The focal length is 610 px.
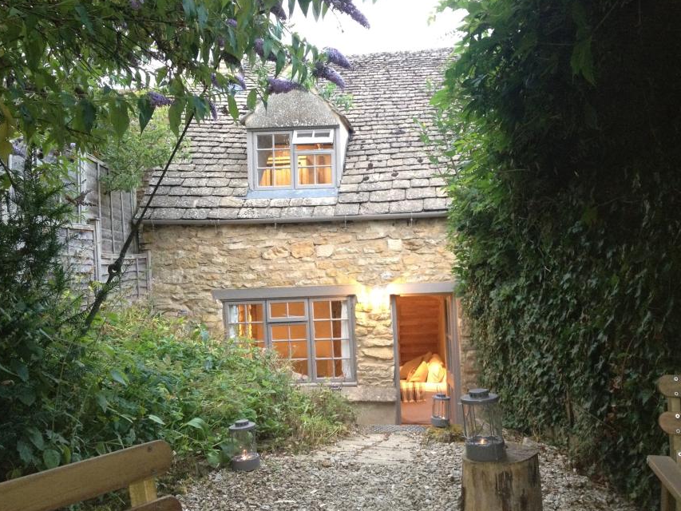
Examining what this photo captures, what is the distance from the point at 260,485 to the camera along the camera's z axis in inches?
166

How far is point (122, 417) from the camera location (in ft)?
12.5

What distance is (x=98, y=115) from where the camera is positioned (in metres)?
3.13

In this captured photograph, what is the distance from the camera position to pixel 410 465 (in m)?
4.74

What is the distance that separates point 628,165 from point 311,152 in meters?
6.43

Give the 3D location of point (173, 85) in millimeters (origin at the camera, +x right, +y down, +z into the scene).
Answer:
(-729, -745, 2669)

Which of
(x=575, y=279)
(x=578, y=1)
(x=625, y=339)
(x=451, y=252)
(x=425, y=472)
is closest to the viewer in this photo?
(x=578, y=1)

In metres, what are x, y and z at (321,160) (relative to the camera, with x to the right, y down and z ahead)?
(-0.29, -1.42, 9.15)

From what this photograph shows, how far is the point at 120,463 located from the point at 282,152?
768 centimetres

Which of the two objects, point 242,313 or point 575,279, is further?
point 242,313

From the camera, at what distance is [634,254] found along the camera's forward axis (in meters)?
2.91

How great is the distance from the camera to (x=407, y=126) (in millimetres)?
9559

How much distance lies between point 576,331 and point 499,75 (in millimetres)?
1681

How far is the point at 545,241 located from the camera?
4.15 metres

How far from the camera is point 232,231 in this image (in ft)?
28.5

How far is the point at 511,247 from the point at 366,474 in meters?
2.25

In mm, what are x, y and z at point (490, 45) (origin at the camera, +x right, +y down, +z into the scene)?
(764, -1067, 3105)

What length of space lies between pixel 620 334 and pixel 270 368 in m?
4.18

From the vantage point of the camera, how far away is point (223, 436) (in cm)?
474

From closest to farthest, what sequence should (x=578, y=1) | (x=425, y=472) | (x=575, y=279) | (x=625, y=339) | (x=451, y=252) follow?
1. (x=578, y=1)
2. (x=625, y=339)
3. (x=575, y=279)
4. (x=425, y=472)
5. (x=451, y=252)

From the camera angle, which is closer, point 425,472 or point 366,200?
point 425,472

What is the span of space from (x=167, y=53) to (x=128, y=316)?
3.82 metres

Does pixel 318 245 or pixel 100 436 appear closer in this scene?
pixel 100 436
